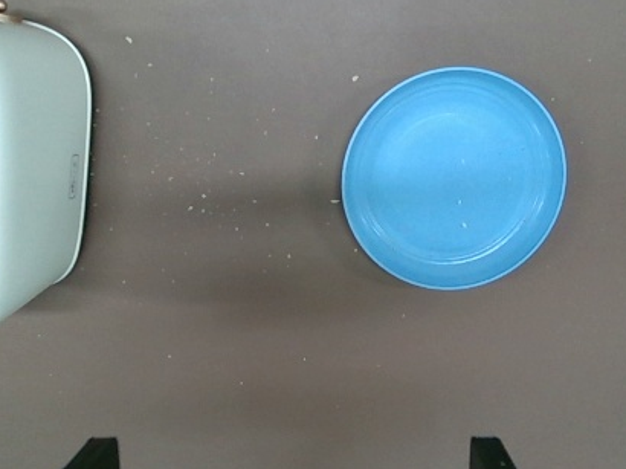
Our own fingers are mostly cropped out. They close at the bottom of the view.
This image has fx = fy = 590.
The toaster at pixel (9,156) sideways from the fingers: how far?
203 mm to the left

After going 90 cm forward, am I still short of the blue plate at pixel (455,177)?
no

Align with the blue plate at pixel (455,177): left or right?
right

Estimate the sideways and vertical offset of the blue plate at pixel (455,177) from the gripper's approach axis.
120 mm to the right; 72 mm up

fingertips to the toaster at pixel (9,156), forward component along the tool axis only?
229 mm

